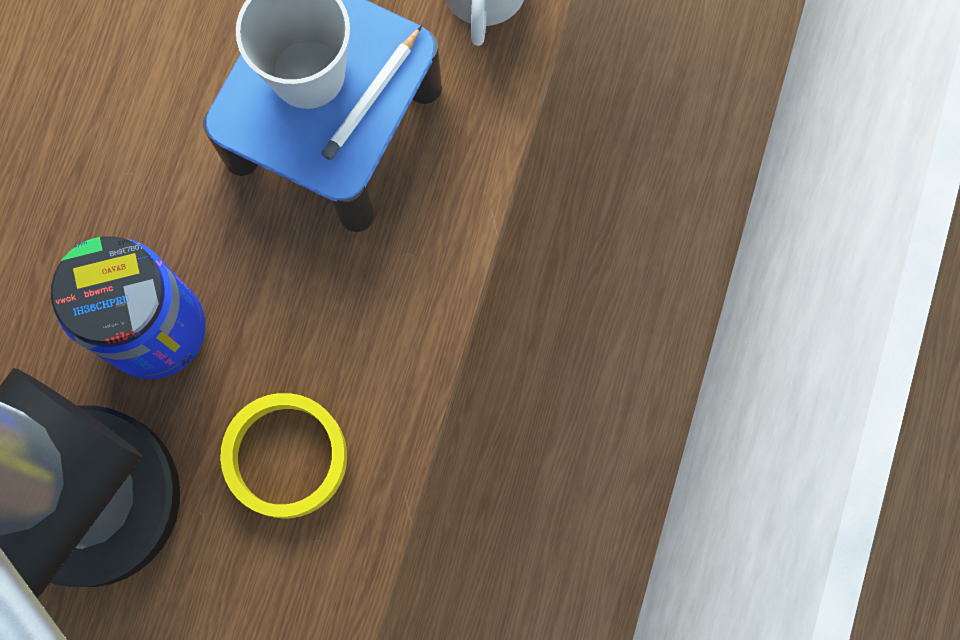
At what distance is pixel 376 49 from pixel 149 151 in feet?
0.711

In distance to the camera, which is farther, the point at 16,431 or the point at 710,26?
the point at 710,26

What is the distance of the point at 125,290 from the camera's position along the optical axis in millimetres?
978

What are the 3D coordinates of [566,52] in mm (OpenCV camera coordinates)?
(113, -350, 1858)

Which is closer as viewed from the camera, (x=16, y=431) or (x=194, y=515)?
(x=16, y=431)

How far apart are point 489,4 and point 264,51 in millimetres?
195

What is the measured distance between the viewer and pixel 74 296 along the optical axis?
0.977 metres

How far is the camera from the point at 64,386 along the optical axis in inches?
43.84

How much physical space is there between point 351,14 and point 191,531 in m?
0.414

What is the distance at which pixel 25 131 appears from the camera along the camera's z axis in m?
1.154

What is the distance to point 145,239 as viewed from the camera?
1.136 metres

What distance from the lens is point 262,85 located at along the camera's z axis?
1.065 metres

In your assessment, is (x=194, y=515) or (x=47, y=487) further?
(x=194, y=515)

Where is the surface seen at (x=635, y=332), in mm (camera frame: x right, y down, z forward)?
(196, 16, 1787)

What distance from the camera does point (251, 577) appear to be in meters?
1.085

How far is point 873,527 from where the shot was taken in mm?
809

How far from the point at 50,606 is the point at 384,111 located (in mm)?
454
